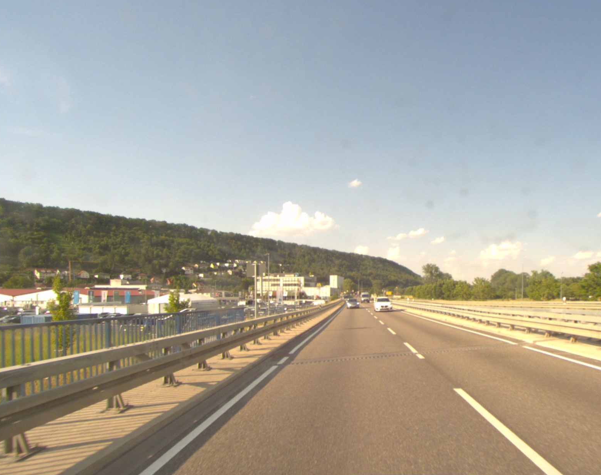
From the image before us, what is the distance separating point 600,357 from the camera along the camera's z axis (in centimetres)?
772

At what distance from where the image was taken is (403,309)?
48.5m

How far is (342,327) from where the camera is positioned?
1912cm

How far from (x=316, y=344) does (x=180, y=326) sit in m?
5.20

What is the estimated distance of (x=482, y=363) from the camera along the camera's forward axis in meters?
8.36

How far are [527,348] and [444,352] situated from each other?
8.55ft

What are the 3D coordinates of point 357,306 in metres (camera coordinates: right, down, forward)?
(8.50, 9.94, 49.62)

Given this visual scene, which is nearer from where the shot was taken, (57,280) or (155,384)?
(155,384)

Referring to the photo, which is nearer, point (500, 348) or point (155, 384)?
point (155, 384)

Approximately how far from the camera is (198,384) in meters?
6.73

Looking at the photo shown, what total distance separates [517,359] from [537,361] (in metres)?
0.50

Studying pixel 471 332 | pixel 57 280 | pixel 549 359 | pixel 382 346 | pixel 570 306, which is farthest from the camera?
pixel 570 306

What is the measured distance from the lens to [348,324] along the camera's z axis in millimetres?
21590

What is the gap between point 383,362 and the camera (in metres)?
9.35

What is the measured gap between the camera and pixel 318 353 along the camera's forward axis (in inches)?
403

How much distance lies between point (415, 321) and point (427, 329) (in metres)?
7.69

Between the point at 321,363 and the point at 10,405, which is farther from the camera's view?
the point at 321,363

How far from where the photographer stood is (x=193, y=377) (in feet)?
23.4

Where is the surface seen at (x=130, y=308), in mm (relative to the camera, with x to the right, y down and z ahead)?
(-36604, 15903, 81677)

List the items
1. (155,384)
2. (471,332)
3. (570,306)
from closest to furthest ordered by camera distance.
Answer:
(155,384) → (471,332) → (570,306)

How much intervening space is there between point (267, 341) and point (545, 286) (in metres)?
61.0

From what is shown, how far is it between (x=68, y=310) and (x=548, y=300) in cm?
6618

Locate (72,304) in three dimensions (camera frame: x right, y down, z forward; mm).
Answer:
(-12289, 3830, 20956)
